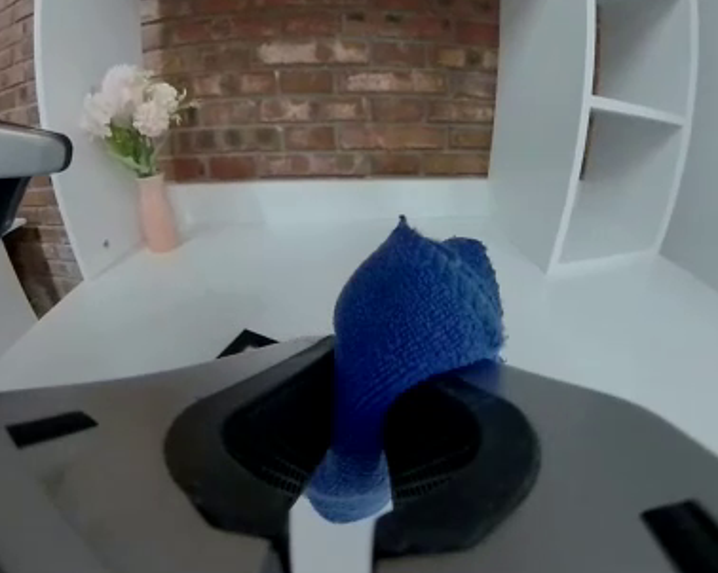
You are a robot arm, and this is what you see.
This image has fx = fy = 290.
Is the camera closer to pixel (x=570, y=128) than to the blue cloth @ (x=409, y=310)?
no
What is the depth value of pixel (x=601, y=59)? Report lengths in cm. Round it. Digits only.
38
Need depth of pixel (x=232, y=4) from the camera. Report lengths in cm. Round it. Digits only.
36
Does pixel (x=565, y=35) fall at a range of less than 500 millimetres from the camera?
yes
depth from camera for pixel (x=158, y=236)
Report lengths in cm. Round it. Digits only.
43
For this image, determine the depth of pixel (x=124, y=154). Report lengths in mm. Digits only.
303
